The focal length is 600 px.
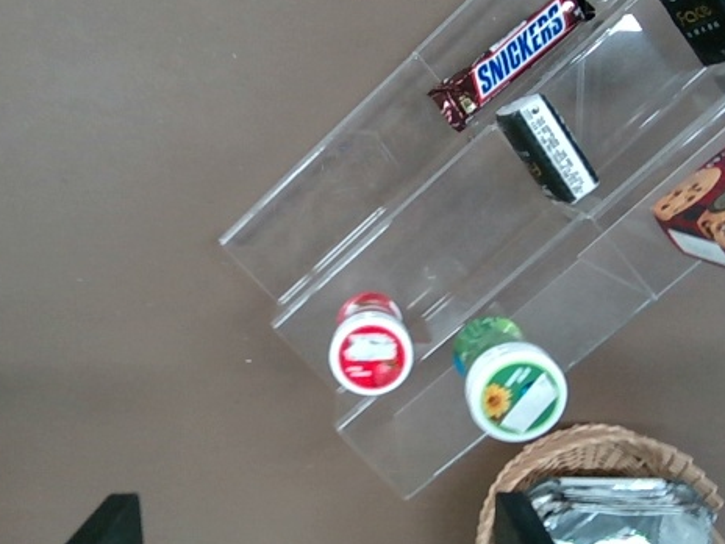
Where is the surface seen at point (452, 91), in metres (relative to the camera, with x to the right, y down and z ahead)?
(0.073, -0.146, 0.492)

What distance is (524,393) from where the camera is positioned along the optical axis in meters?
0.334

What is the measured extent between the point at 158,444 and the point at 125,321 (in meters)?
0.130

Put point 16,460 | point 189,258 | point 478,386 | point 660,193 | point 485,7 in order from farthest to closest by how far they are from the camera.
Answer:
1. point 16,460
2. point 189,258
3. point 485,7
4. point 660,193
5. point 478,386

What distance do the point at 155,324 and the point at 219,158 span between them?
16.9 centimetres

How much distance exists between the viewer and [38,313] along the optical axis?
1.864 ft

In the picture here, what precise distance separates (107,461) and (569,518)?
1.471 feet

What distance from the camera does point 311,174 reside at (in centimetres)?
54.3

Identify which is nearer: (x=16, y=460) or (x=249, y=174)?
(x=249, y=174)

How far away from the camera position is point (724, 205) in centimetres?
33.4

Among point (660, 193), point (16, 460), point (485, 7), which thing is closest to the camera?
point (660, 193)

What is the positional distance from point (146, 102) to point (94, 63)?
0.178 feet

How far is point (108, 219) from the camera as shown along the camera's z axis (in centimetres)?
55.2

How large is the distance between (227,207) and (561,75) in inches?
12.31

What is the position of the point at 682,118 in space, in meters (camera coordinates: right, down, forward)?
(0.264, -0.127, 0.500)

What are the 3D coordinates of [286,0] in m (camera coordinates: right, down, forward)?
(-0.064, -0.230, 0.516)

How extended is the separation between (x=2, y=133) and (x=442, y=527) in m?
0.565

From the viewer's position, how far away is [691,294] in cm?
56.5

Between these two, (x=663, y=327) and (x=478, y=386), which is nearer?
(x=478, y=386)

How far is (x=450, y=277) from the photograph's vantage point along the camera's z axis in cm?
56.0

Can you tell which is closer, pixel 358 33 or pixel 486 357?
pixel 486 357

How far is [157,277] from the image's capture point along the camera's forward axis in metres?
0.562

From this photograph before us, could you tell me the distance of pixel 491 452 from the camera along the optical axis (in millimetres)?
595
